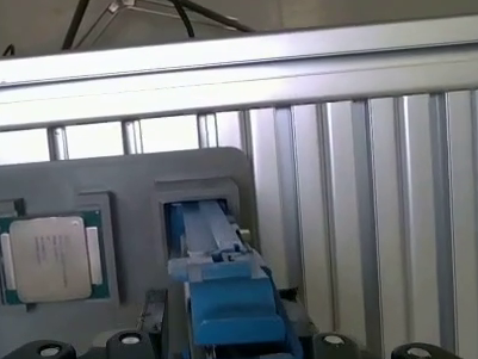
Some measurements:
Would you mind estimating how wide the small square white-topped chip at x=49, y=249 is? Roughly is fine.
4 centimeters.
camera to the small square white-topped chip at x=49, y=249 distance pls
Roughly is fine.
23 centimeters.
